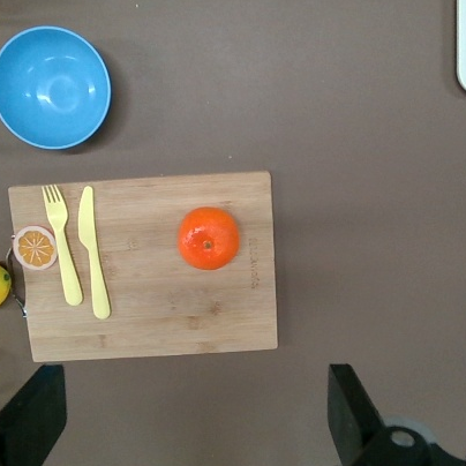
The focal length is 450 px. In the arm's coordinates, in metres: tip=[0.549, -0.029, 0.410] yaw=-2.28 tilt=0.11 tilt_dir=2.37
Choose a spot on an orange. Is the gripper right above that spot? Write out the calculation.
Orange: at (208, 240)
Where the gripper would land: (219, 192)
Offset right in the image: about -0.013 m
Offset up in the image: about -0.046 m
Image right, in the arm's axes = (cos(yaw), sin(yaw)) = (cos(-2.28), sin(-2.28)) = (-0.651, -0.759)
Image up, in the arm's axes = (-sin(yaw), cos(yaw)) = (0.759, -0.651)
Move = offset right * image right + offset up * image up = -0.013 * (-0.651, -0.759) + (-0.046) * (0.759, -0.651) = (-0.026, 0.040) m
New position = tip + move = (0.549, -0.029) + (-0.026, 0.040) = (0.523, 0.011) m
Length of the move = sqrt((-0.026)^2 + 0.040^2) = 0.048 m
Lined up (within 0.02 m)? 0.048 >= 0.02, so no
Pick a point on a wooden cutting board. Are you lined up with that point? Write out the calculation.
Wooden cutting board: at (172, 307)
Where the gripper would land: (219, 192)
Offset right in the image: about -0.066 m
Offset up in the image: about -0.150 m
Image right, in the arm's axes = (cos(yaw), sin(yaw)) = (cos(-2.28), sin(-2.28)) = (-0.651, -0.759)
Image up, in the arm's axes = (-sin(yaw), cos(yaw)) = (0.759, -0.651)
Move = offset right * image right + offset up * image up = -0.066 * (-0.651, -0.759) + (-0.150) * (0.759, -0.651) = (-0.071, 0.148) m
New position = tip + move = (0.549, -0.029) + (-0.071, 0.148) = (0.478, 0.119) m
Length of the move = sqrt((-0.071)^2 + 0.148^2) = 0.164 m
Lined up (within 0.02 m)? 0.164 >= 0.02, so no
